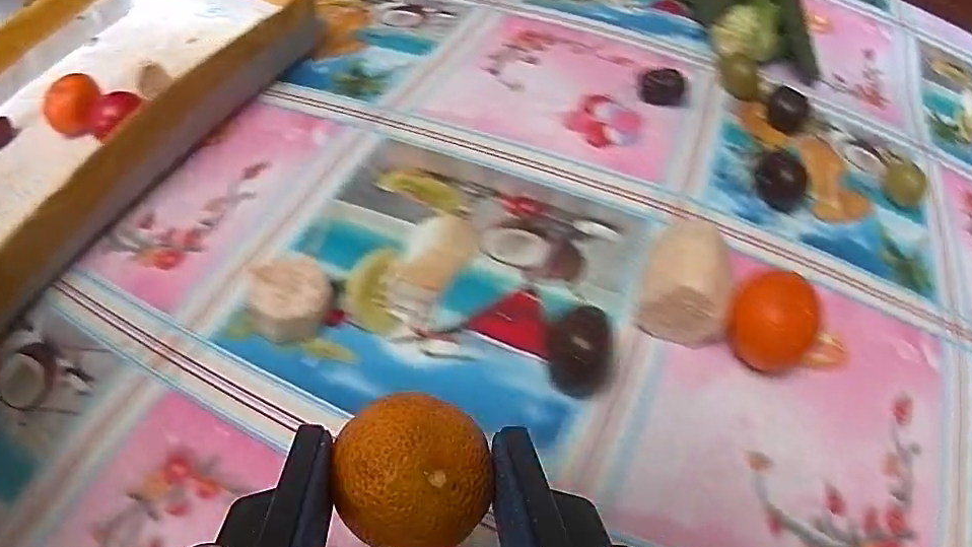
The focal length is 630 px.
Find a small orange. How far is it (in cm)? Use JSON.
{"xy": [411, 490], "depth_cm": 10.6}
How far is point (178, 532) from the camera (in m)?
0.17
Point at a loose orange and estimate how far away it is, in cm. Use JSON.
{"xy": [774, 320], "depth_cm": 17.6}
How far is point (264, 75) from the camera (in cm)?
30.8
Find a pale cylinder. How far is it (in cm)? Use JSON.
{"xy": [689, 284], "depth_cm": 18.3}
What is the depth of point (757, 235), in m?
0.23
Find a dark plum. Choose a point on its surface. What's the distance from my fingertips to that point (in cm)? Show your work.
Where the fingertips would meet: pixel (409, 453), depth ≈ 12.9 cm
Dark plum: pixel (581, 350), depth ≈ 18.2 cm
Ahead = object depth - fingertip depth = 18.2 - 12.9 = 5.3 cm
Right of the fingertips ≈ 5.2 cm
Down from the fingertips ≈ -1.6 cm
Straight-line distance = √(ahead² + right² + down²) = √(5.3² + 5.2² + (-1.6)²) = 7.6 cm
